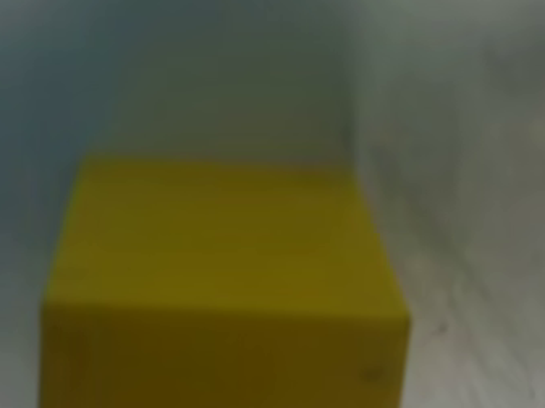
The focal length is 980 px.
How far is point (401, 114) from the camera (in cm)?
14.7
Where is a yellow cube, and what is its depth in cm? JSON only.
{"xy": [227, 316], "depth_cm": 10.8}
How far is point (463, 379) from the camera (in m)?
0.16
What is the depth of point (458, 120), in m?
0.15
